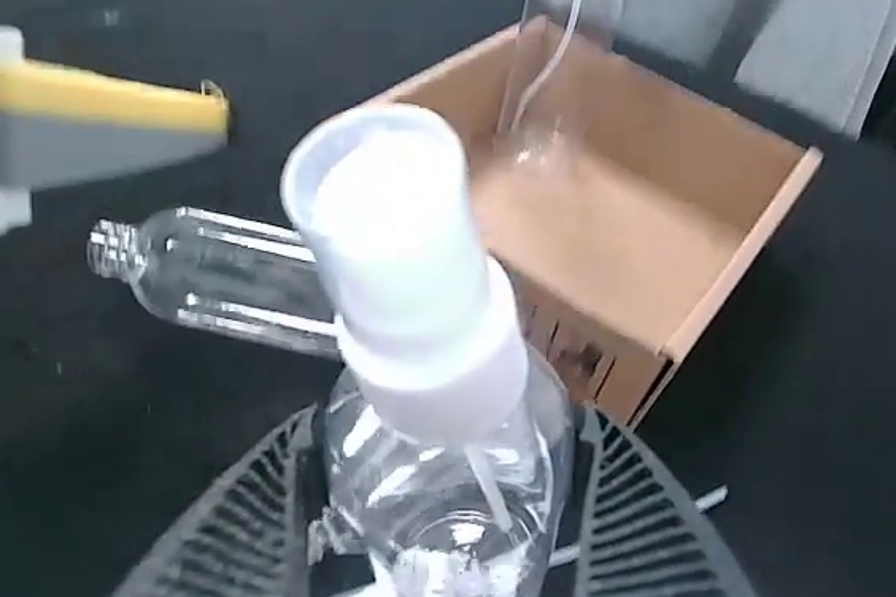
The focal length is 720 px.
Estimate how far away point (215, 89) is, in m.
0.352
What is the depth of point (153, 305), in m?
0.251
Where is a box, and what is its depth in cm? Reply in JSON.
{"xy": [626, 254], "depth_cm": 32.5}
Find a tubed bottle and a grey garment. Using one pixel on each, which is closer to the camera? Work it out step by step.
Tubed bottle: at (574, 5), depth ≈ 31.3 cm
Grey garment: at (796, 13), depth ≈ 61.6 cm
Compare the depths: 31.3 < 61.6
Closer: tubed bottle
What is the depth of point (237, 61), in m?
0.371
